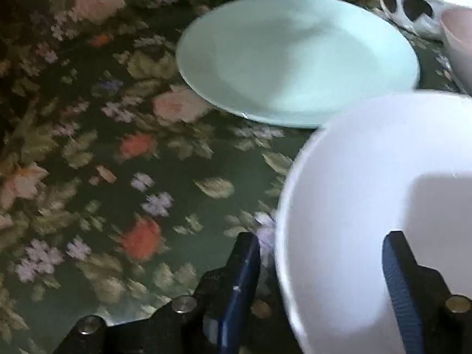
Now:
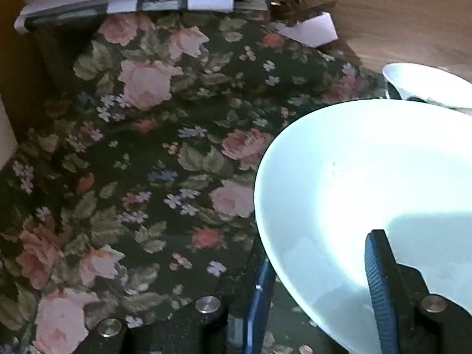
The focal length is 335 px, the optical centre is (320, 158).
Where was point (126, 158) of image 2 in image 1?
[73, 73]
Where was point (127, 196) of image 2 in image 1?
[66, 110]
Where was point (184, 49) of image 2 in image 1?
out of view
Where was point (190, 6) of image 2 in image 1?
out of view
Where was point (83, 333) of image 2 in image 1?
out of view
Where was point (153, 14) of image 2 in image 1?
out of view
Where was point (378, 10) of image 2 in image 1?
out of view
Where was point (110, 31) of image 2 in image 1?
out of view
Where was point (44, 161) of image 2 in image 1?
out of view
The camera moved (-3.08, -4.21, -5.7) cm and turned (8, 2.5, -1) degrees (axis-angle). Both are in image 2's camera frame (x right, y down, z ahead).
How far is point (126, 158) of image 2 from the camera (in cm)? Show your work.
In image 1: (73, 73)
Lens distortion: too large to triangulate
Estimated depth ≈ 26.0 cm
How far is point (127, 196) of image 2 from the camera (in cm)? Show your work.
In image 1: (66, 110)
Lens distortion: too large to triangulate
Estimated depth ≈ 23.4 cm
